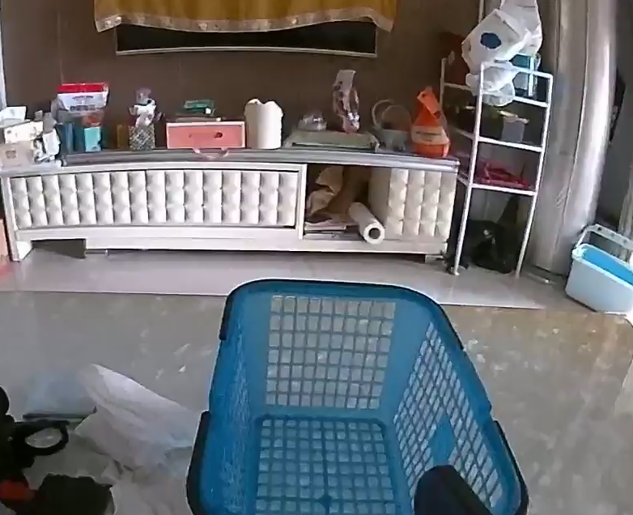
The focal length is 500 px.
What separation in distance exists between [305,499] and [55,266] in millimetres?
1575

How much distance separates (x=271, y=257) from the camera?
1.833 meters

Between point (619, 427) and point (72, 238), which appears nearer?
point (619, 427)

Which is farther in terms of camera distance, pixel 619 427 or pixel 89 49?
pixel 89 49

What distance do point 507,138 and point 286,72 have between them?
863 mm

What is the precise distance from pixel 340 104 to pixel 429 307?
4.808 feet

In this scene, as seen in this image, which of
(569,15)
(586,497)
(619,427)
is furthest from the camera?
(569,15)

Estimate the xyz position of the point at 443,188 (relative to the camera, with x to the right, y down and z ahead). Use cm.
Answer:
(48.4, -26.6, 183.0)

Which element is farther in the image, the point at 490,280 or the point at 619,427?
the point at 490,280

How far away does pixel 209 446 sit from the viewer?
22.6 cm

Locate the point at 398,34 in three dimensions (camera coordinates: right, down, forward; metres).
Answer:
(0.364, -0.896, 1.848)

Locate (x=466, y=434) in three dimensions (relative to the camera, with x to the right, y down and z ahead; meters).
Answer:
(0.102, 0.110, 0.299)

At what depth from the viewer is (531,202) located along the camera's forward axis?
1.847m

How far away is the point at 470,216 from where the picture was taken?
197.1cm

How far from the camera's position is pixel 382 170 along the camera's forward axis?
189.7 cm

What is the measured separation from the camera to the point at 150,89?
1.810 metres

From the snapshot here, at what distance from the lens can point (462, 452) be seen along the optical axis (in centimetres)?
29.7

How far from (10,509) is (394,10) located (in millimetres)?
1976

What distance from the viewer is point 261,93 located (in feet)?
6.140

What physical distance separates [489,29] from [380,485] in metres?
1.692

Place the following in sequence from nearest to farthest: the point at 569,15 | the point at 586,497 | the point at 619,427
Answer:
the point at 586,497 < the point at 619,427 < the point at 569,15

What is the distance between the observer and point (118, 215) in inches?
65.53

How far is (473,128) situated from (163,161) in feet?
3.598
